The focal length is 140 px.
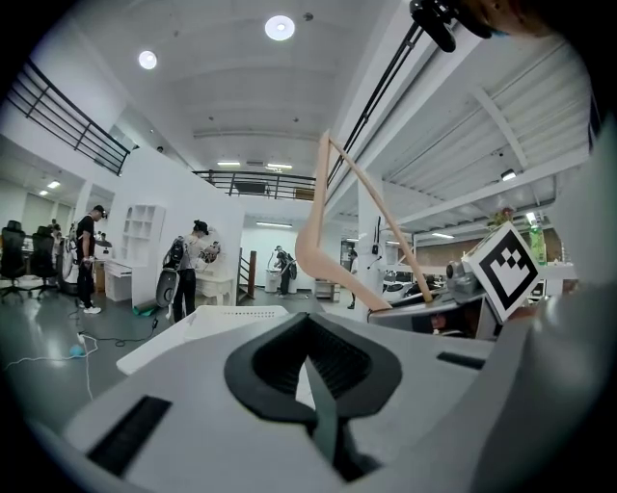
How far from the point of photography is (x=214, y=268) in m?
2.188

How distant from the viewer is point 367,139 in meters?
1.469

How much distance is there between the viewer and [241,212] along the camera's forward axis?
95.39 inches

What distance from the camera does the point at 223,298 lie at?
209.8cm

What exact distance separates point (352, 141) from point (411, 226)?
92.93 inches

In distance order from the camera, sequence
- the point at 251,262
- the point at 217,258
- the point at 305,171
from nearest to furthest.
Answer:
the point at 217,258 → the point at 251,262 → the point at 305,171

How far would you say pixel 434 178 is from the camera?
1.897 m

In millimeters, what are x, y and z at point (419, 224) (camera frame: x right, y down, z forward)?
(1095, -198, 1219)

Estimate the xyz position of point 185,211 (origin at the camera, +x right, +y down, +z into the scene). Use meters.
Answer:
(-2.246, -0.617, 2.172)

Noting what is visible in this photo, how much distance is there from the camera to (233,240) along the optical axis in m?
2.337

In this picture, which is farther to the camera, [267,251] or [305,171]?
[305,171]

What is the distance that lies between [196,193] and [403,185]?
385.8cm

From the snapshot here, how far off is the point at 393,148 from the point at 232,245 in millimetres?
2657

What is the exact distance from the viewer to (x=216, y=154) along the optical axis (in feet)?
18.403

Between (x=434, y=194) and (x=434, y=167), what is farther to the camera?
(x=434, y=194)

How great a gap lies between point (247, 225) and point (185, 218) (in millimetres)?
2731

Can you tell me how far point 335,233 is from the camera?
504.8 centimetres

